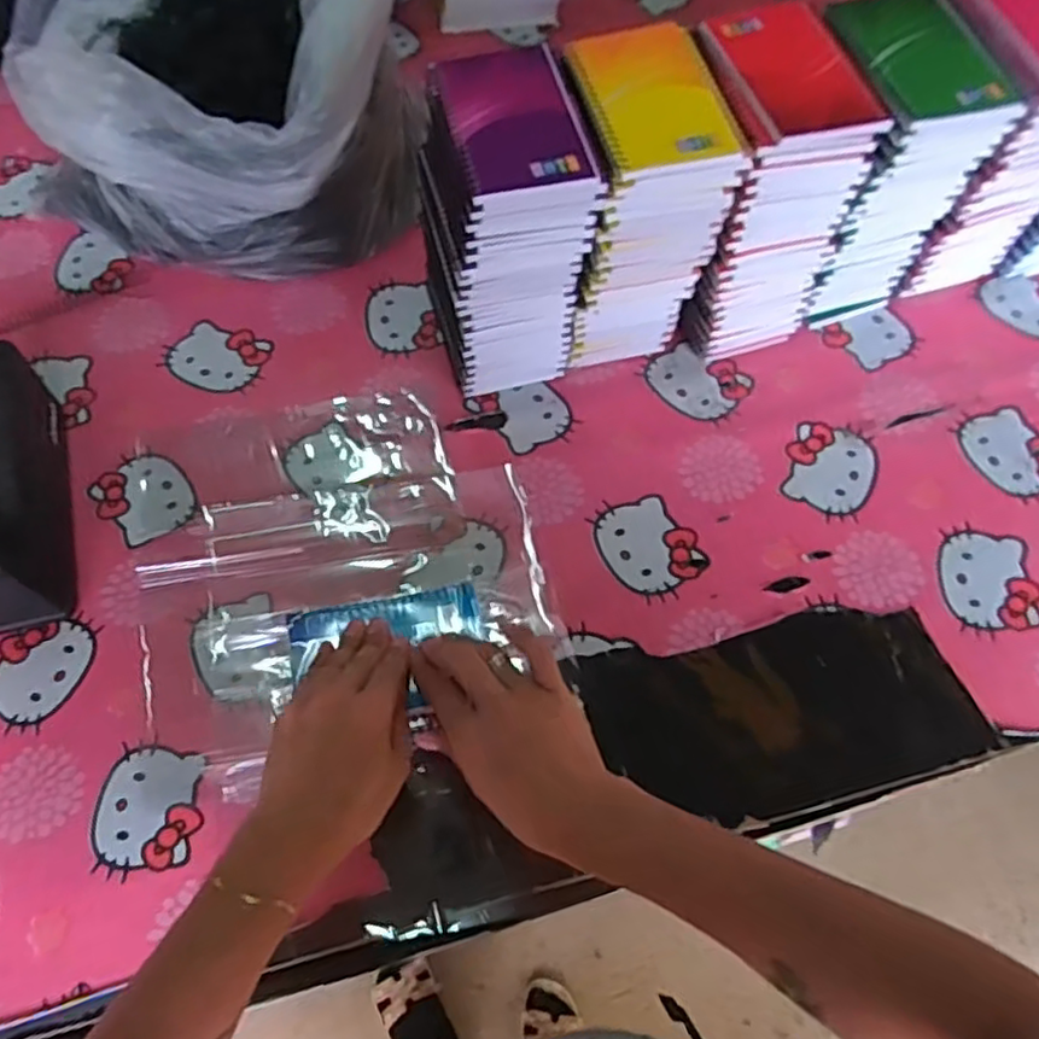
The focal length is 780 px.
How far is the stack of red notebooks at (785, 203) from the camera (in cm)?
61.5
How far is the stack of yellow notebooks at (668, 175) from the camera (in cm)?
60.5
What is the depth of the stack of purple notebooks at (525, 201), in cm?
59.5
